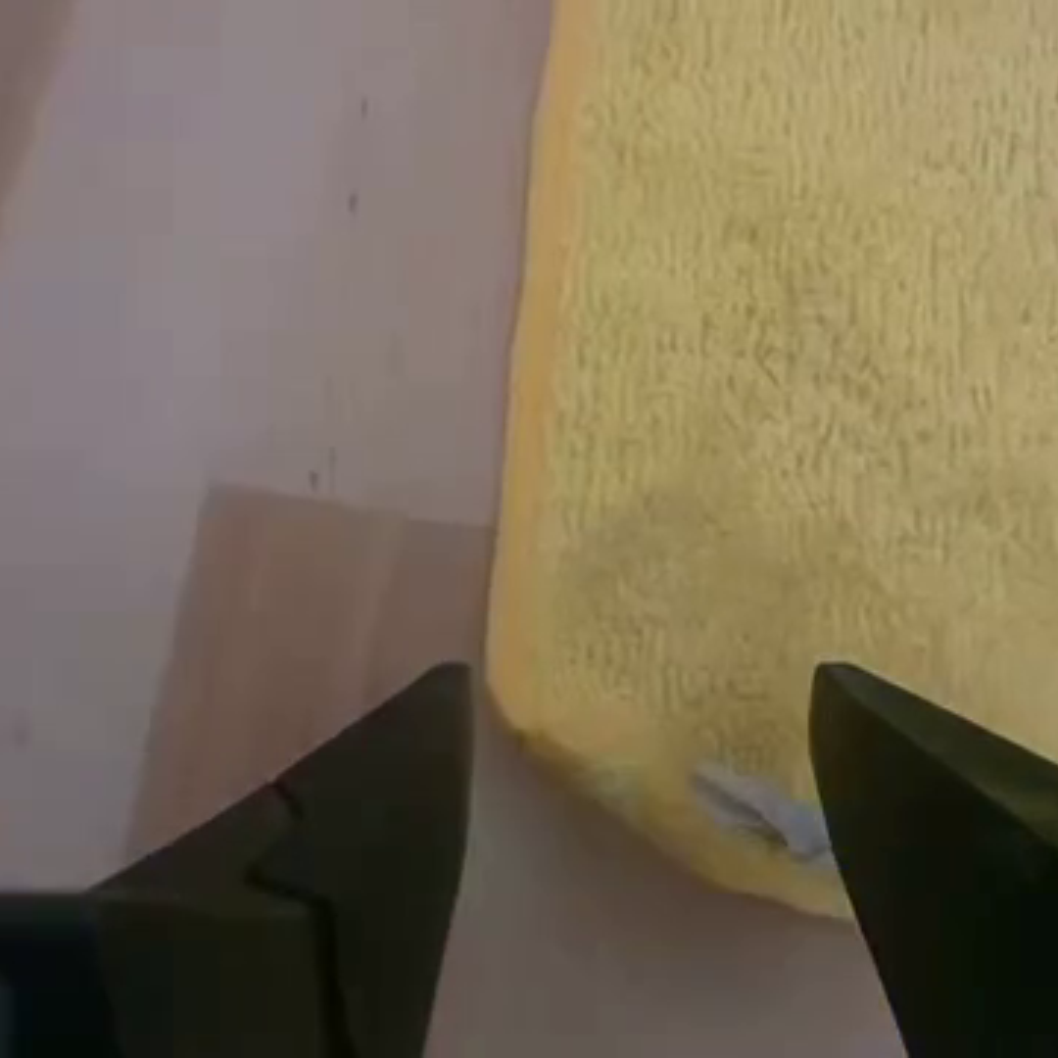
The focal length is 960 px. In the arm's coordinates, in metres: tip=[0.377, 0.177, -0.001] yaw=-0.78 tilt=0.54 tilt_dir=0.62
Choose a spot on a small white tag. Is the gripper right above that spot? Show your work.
Small white tag: at (753, 809)
Going straight down, the gripper lands at: (627, 695)
Offset right in the image ≈ 0.016 m
Offset up in the image ≈ -0.014 m
Image right, in the arm's axes = (cos(yaw), sin(yaw)) = (cos(-0.78), sin(-0.78)) = (0.711, -0.703)
Image up, in the arm's axes = (-sin(yaw), cos(yaw)) = (0.703, 0.711)
Move = offset right × image right + offset up × image up = 0.016 × (0.711, -0.703) + (-0.014) × (0.703, 0.711) = (0.002, -0.021) m
New position = tip + move = (0.377, 0.177) + (0.002, -0.021) = (0.379, 0.156) m
Length of the move = √(0.002² + (-0.021)²) = 0.021 m
Lined up (within 0.02 m)? 0.021 ≥ 0.02, so no
